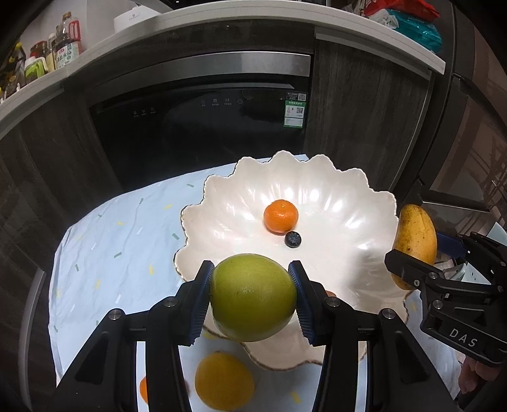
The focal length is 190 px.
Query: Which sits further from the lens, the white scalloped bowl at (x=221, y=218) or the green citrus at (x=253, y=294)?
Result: the white scalloped bowl
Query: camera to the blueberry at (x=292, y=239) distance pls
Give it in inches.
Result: 9.6 inches
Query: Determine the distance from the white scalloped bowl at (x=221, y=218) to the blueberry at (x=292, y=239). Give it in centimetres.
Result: 9.6 centimetres
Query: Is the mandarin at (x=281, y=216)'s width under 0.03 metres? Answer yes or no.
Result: no
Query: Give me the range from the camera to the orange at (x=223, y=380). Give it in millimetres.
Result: 115 millimetres
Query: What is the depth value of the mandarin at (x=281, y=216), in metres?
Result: 0.245 metres
